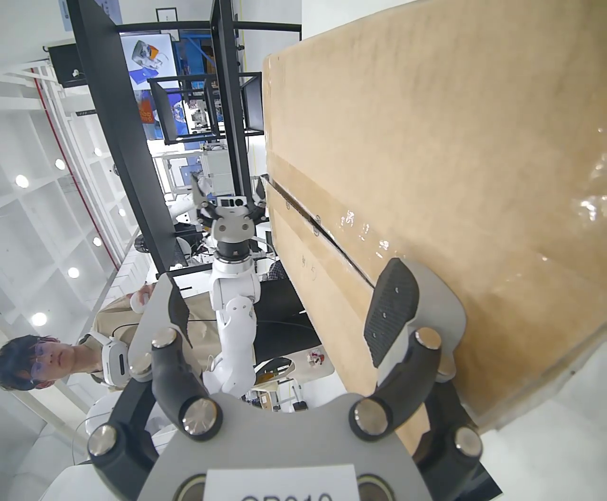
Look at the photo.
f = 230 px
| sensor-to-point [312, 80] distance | 14.2 centimetres |
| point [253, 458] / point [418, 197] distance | 9.8 centimetres |
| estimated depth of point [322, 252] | 19.4 centimetres |
